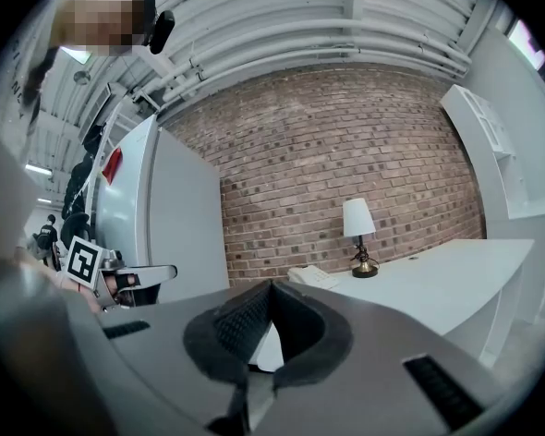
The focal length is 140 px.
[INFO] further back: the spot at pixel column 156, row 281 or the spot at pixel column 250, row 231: spot at pixel column 250, row 231
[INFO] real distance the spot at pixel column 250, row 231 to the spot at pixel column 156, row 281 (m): 0.688
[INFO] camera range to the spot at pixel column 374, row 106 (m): 0.737
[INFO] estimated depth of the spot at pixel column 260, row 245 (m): 0.846
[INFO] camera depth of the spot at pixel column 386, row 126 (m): 0.713
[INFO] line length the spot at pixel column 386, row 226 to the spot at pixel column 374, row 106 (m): 0.902
